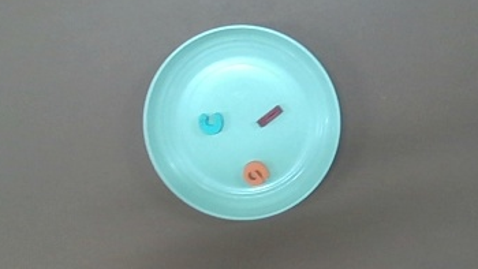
* **width of the green plate:** 197 millimeters
* **the green plate camera depth:** 541 millimeters
